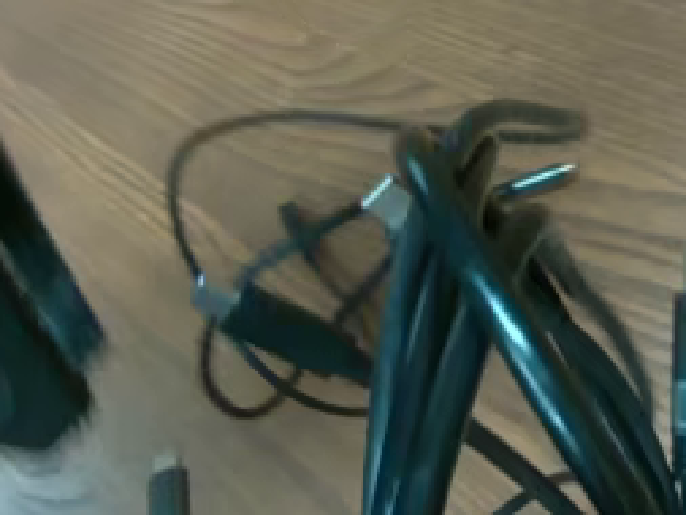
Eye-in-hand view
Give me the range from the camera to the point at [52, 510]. 0.490 meters
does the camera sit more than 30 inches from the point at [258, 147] No
